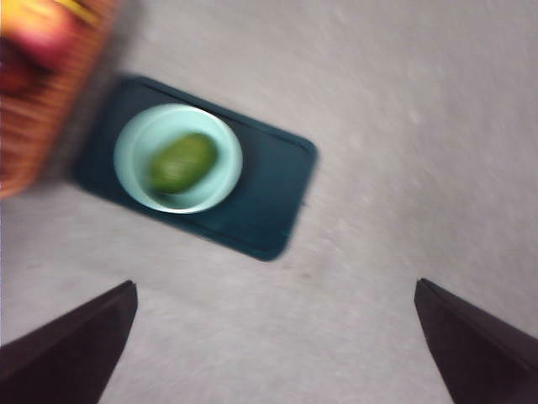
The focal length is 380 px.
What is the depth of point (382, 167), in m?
0.49
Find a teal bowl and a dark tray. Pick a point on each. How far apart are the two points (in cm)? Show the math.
Teal bowl: at (157, 126), depth ~ 41.7 cm
Dark tray: at (250, 222), depth ~ 44.8 cm
Gap in the image plane ~ 14.7 cm
Depth gap = 44.8 - 41.7 = 3.1 cm
Total distance = sqrt(gap in the image plane**2 + depth gap**2) = sqrt(14.7**2 + 3.1**2) = 15.0 cm
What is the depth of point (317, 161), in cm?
48.3
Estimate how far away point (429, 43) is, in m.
0.55
